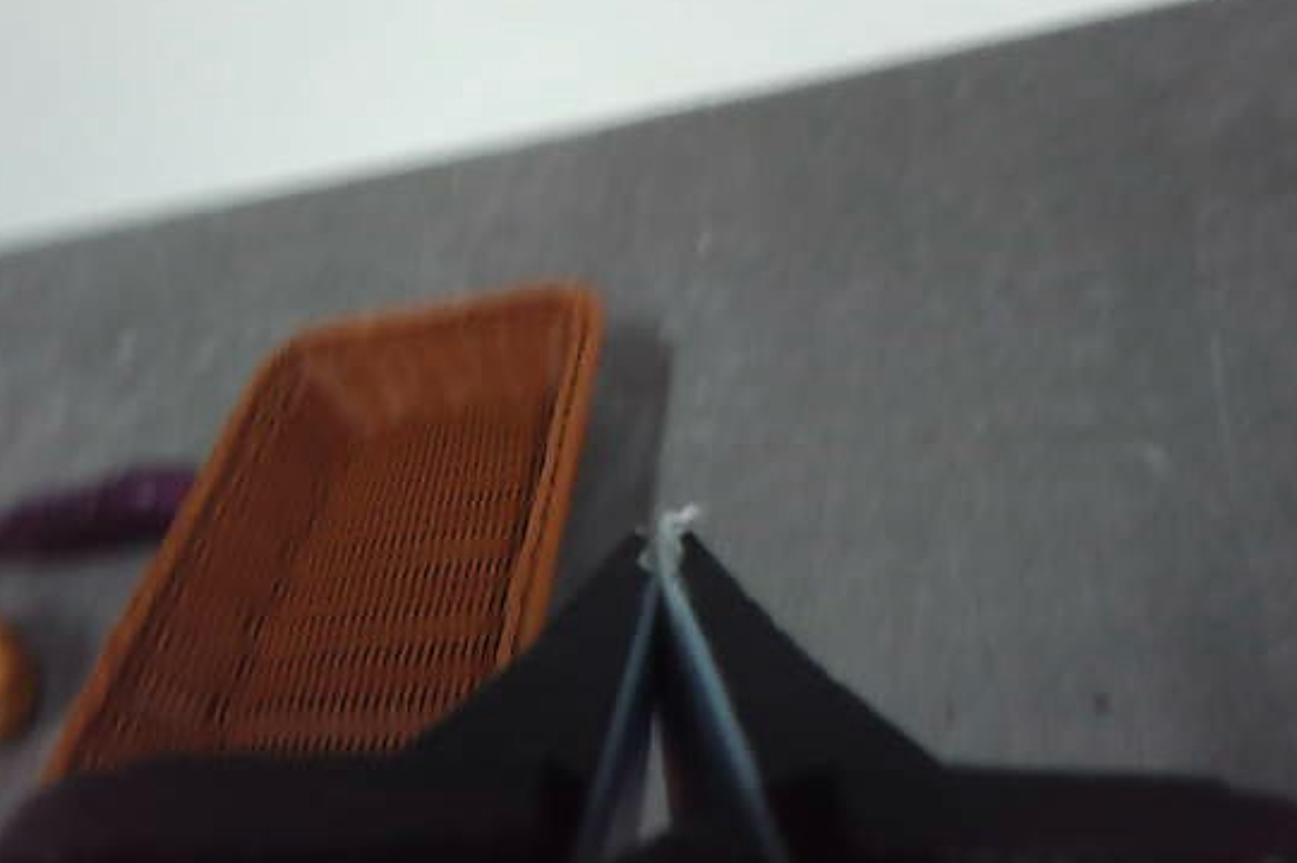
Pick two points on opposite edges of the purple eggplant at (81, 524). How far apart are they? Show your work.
True span: about 3.7 cm
Edges: (72, 485), (88, 552)
Span in the image = sqrt((88 - 72)^2 + (552 - 485)^2) = 69 px
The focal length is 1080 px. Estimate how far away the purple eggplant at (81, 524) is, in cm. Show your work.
Distance from the camera = focal length * true span / span in the image = 1080 * 3.7 / 69 = 57.9 cm
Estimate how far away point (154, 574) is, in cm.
47.5
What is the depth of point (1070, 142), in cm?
64.2
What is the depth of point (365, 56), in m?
0.81
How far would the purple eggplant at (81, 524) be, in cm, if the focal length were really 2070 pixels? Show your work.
Distance from the camera = focal length * true span / span in the image = 2070 * 3.7 / 69 = 111.0 cm
